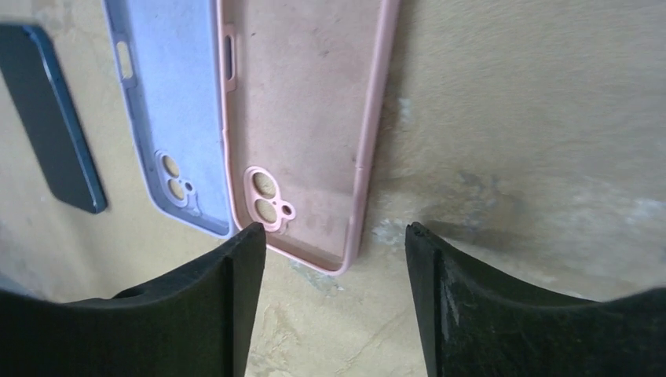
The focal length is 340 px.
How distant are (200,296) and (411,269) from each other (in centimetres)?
8.4

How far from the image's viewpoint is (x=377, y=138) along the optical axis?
0.475ft

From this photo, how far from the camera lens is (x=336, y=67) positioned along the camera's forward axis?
0.140 metres

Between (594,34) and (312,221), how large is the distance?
13.7cm

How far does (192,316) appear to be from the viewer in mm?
74

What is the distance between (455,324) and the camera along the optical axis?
3.41 inches

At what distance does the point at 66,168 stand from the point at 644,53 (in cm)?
36.1

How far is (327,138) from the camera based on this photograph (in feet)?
0.514

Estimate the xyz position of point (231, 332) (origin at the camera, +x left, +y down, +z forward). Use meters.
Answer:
(0.032, 0.041, 0.100)

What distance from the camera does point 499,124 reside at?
12.0 centimetres

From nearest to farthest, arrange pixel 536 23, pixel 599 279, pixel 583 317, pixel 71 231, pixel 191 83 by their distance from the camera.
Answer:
pixel 583 317, pixel 536 23, pixel 599 279, pixel 191 83, pixel 71 231

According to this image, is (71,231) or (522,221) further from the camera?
(71,231)

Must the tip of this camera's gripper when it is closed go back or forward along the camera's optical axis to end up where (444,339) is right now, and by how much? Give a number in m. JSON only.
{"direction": "back", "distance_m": 0.053}

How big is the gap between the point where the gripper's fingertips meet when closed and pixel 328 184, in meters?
0.027

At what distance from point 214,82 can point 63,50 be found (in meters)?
0.144

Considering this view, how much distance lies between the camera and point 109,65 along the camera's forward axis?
0.689 ft

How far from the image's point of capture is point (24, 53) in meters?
0.235

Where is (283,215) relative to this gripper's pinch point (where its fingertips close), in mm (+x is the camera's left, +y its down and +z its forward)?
(30, -3, 40)

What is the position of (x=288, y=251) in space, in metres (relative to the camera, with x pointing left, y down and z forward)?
(0.029, 0.033, 0.195)

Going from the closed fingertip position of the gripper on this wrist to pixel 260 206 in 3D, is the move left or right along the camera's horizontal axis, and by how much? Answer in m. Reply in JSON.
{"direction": "left", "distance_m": 0.044}

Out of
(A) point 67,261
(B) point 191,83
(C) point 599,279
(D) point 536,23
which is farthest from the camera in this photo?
(A) point 67,261

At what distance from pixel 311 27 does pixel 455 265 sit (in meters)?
0.107

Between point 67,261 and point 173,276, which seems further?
point 67,261

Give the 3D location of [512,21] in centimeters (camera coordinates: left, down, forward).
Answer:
(-5.4, -5.4, 10.6)

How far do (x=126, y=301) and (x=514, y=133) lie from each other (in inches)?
4.83

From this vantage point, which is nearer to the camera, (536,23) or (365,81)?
(536,23)

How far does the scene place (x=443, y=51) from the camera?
11.8cm
